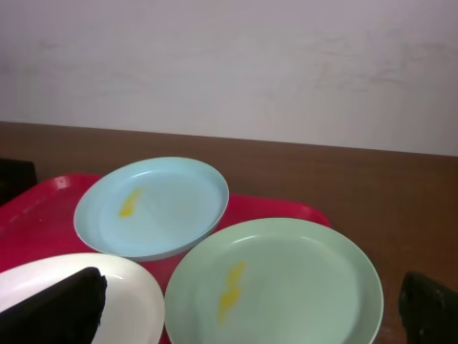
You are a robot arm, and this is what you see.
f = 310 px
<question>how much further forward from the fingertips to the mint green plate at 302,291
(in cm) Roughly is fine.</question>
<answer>14 cm</answer>
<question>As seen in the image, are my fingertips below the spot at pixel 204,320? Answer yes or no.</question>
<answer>No</answer>
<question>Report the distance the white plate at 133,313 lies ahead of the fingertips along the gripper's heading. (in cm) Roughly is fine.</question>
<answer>12 cm</answer>
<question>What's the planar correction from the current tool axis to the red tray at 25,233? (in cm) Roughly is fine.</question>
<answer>Left 28 cm / down 15 cm</answer>
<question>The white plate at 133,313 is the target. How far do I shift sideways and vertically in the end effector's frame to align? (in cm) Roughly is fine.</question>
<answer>Left 10 cm / down 16 cm</answer>
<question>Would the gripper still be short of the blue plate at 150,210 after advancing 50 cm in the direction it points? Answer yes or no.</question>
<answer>No</answer>
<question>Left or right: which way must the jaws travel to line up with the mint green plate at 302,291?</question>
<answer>Right</answer>
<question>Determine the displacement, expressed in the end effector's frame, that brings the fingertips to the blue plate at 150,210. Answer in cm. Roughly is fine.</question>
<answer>Left 13 cm / down 14 cm / forward 27 cm</answer>
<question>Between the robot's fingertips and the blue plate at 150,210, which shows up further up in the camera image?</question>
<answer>The blue plate at 150,210</answer>
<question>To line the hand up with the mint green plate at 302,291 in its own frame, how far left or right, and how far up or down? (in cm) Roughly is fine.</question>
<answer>Right 5 cm / down 15 cm</answer>
